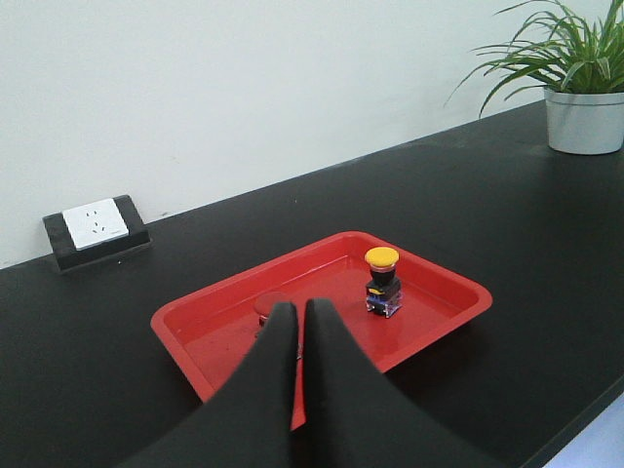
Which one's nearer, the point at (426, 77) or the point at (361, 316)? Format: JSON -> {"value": "point at (361, 316)"}
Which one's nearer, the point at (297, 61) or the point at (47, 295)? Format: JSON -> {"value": "point at (47, 295)"}
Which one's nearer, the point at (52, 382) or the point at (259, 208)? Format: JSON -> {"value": "point at (52, 382)"}
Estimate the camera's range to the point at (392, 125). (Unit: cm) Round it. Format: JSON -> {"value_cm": 122}
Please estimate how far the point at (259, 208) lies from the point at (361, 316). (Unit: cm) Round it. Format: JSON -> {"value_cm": 42}
